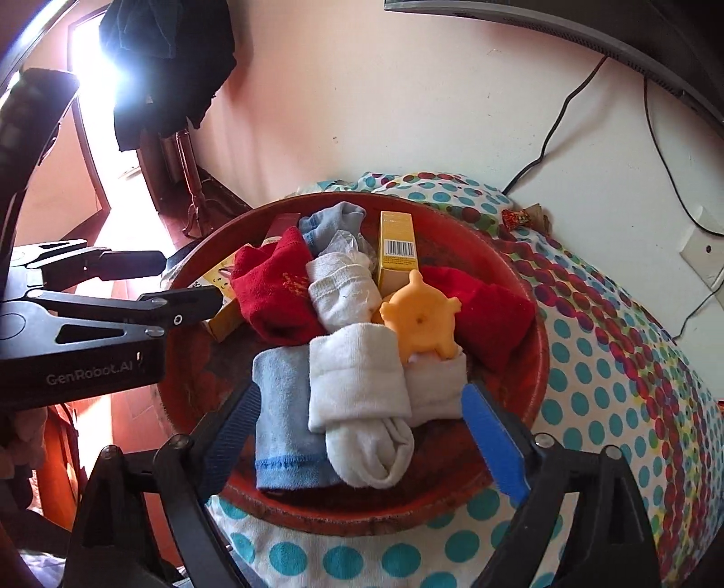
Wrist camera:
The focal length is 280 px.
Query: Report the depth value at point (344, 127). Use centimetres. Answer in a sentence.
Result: In camera coordinates, point (344, 127) has a depth of 56.2 cm.
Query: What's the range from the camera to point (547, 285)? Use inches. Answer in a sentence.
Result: The distance between the lens and point (547, 285) is 10.8 in.
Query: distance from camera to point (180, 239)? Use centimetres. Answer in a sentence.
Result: Point (180, 239) has a depth from the camera of 131.7 cm.
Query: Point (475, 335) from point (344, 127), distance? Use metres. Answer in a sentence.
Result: The segment joining point (475, 335) and point (344, 127) has a length of 0.596 m.
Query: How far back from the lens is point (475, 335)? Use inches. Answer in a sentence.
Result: In this image, the depth of point (475, 335) is roughly 7.4 in.
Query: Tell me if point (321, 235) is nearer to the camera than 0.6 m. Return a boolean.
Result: true
